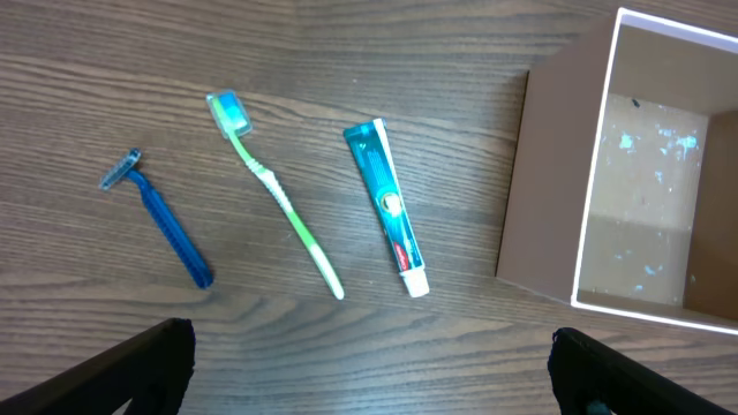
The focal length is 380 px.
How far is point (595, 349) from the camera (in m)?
0.078
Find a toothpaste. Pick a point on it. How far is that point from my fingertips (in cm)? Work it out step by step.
Where the fingertips would meet: at (366, 341), depth ≈ 9.5 cm
Toothpaste: at (364, 136), depth ≈ 30.3 cm
Forward = object depth - fingertip depth = 30.3 - 9.5 = 20.8 cm
Right of the fingertips ≈ -0.3 cm
Down from the fingertips ≈ -9.2 cm
Straight-line distance = √(forward² + right² + down²) = √(20.8² + (-0.3)² + (-9.2)²) = 22.7 cm
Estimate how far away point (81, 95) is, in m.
0.285
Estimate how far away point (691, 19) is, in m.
0.348
